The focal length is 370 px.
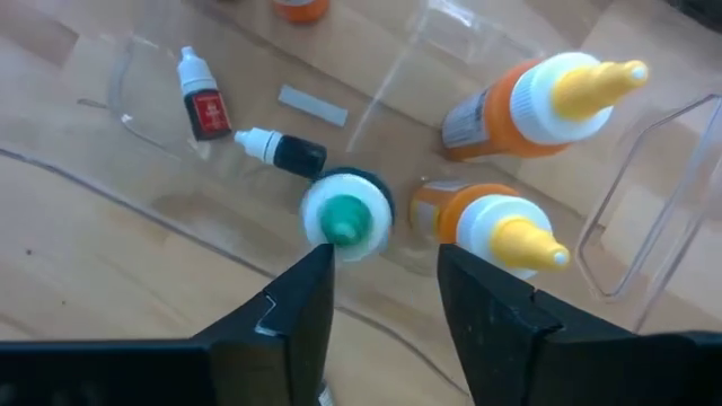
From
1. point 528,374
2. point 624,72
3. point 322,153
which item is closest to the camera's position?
point 528,374

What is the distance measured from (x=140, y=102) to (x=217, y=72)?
0.05 meters

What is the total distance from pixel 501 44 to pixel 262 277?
192mm

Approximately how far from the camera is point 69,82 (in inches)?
7.97

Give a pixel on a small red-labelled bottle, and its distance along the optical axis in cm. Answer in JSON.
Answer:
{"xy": [203, 96], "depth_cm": 18.6}

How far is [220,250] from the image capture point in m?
0.21

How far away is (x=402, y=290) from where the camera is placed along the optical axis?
216mm

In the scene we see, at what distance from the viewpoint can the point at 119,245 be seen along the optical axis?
0.21m

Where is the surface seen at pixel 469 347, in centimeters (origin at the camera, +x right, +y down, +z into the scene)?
(2.6, 3.4, 8.6)

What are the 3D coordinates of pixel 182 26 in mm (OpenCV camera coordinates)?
(-99, -98, 202)

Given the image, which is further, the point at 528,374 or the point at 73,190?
the point at 73,190

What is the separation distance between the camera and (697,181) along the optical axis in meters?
0.22

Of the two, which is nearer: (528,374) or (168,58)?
(528,374)

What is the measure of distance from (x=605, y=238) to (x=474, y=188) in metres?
0.14

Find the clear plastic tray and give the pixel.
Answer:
(632, 226)

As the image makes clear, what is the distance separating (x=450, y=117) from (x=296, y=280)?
0.476ft

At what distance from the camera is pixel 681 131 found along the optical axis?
214 mm

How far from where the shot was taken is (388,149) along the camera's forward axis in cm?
21.0

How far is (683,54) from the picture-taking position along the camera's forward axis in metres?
0.21
